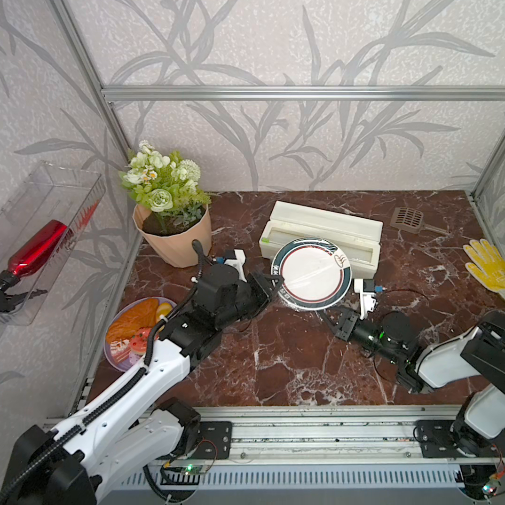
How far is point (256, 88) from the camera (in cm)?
96.7
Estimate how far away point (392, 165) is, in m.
1.193
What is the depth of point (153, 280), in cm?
101.5
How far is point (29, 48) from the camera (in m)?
0.735
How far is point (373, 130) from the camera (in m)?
1.086
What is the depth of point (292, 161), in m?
1.176
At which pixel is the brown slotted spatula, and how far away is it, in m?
(409, 219), 1.127 m
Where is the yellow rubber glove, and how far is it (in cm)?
(486, 272), 101.6 cm
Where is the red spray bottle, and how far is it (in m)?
(0, 294), 0.598 m
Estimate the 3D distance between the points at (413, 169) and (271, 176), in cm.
49.5
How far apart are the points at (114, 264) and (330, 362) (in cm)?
71.7
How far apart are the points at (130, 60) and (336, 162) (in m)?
0.671
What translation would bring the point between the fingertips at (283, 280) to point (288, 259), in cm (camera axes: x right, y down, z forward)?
1.1, -4.4, 3.4
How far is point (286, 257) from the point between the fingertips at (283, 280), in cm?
5.9
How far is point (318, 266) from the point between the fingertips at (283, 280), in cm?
8.8
